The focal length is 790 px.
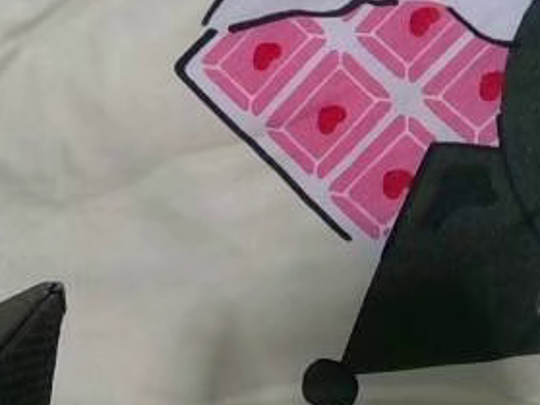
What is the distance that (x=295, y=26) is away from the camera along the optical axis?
0.721 feet

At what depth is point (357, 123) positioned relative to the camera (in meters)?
0.21

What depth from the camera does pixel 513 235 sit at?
0.666 feet

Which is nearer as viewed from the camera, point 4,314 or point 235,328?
point 4,314

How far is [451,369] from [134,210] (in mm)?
101

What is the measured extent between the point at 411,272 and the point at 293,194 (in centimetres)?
3.8

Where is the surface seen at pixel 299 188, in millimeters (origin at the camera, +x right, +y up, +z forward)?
(8, 4, 217)

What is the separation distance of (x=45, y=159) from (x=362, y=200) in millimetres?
99

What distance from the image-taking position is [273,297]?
223 millimetres

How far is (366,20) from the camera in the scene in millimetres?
215

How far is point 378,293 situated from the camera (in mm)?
213

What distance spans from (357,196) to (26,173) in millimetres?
103

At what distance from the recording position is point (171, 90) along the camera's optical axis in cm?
22.8

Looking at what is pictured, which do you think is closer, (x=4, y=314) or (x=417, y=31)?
(x=4, y=314)

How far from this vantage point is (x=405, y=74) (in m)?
0.21

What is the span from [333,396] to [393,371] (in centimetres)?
1.8

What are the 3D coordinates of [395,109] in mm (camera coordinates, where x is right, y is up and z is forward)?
(33, 25, 210)

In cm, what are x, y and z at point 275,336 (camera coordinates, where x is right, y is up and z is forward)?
(0.1, -3.8, 22.4)

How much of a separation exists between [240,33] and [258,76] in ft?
0.05

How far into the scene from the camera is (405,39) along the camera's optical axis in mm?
211
